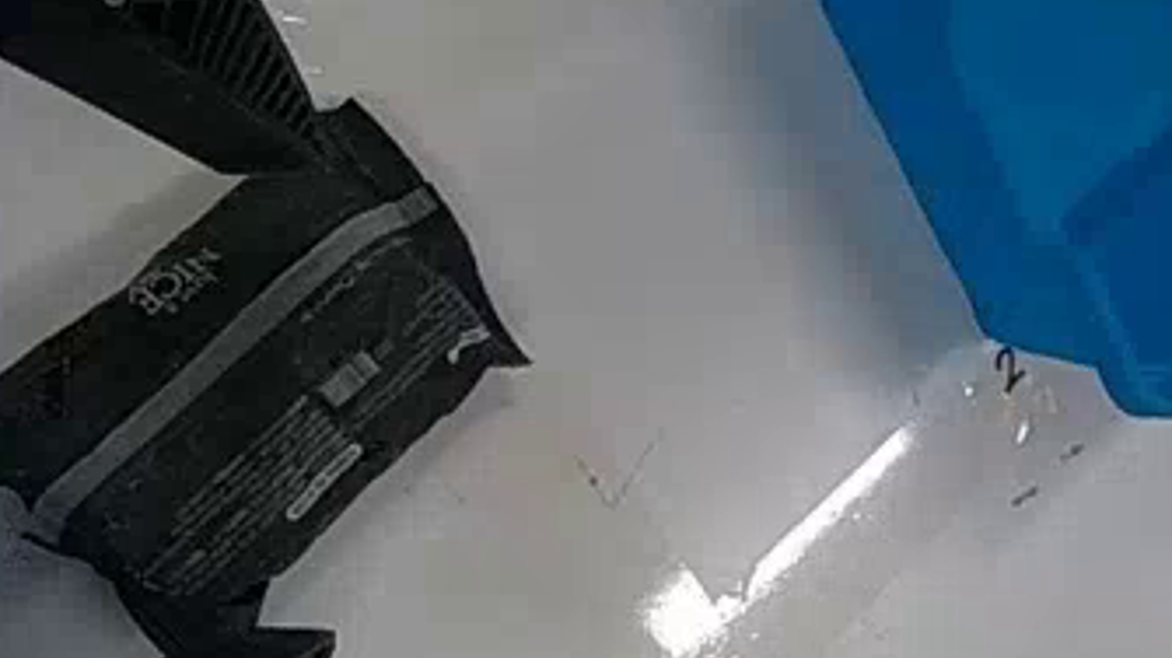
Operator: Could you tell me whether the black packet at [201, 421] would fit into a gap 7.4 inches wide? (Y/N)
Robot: Y.
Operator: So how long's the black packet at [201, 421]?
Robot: 5.1 inches.
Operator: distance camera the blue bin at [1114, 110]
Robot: 13.9 inches.
